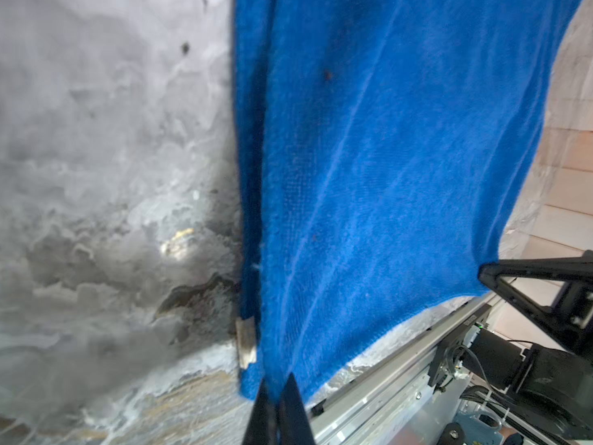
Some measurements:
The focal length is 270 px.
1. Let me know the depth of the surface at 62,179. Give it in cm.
5.8 centimeters
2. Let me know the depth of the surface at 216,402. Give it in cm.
11.4 centimeters
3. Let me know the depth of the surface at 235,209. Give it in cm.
9.0 centimeters
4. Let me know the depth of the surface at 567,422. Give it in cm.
33.0 centimeters
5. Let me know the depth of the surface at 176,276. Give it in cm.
8.3 centimeters
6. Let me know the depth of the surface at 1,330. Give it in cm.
5.8 centimeters
